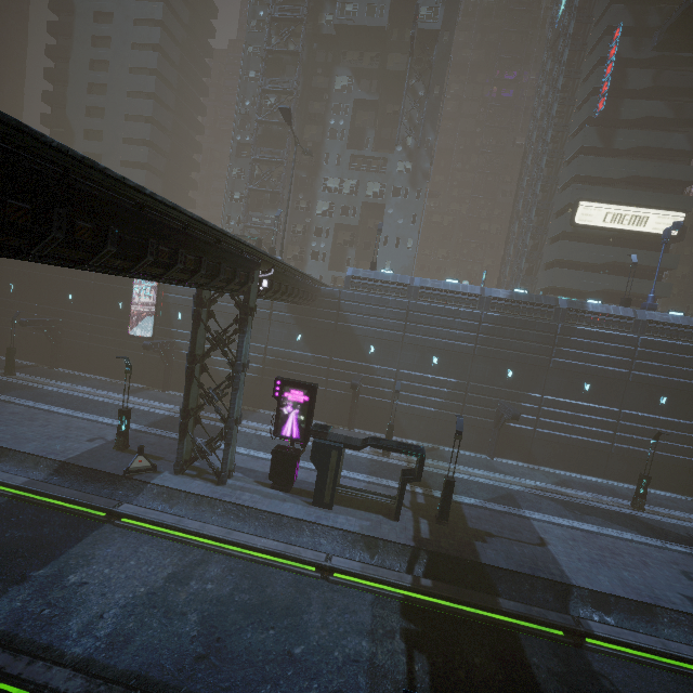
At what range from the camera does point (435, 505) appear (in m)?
20.0

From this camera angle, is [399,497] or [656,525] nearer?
[399,497]

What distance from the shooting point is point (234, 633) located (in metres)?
11.6

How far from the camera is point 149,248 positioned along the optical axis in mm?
9508

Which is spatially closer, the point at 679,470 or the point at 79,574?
the point at 79,574

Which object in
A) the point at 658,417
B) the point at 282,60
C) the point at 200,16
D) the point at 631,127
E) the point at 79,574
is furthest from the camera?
the point at 200,16

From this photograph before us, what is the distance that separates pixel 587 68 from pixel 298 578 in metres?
55.8

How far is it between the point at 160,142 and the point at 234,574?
55.5m

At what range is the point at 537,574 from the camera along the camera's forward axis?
1540 cm

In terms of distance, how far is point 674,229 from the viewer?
26.9m

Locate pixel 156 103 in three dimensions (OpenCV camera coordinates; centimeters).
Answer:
(-2554, -3267, 4656)

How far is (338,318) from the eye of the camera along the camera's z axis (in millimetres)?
30391

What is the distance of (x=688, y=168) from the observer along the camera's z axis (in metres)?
35.9

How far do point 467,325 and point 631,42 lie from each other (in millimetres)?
36044

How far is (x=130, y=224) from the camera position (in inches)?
345

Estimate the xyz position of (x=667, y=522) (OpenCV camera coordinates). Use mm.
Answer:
(20891, 11450, 22547)

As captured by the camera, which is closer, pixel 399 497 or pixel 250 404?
pixel 399 497

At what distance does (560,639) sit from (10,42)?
12458cm

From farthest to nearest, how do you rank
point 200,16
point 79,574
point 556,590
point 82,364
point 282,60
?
point 200,16, point 282,60, point 82,364, point 556,590, point 79,574

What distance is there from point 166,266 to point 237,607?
1223 centimetres

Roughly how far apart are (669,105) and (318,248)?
131 feet

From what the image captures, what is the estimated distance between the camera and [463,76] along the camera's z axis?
215ft

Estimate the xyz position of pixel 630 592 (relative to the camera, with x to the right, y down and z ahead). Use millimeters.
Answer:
(12458, 10797, 15188)
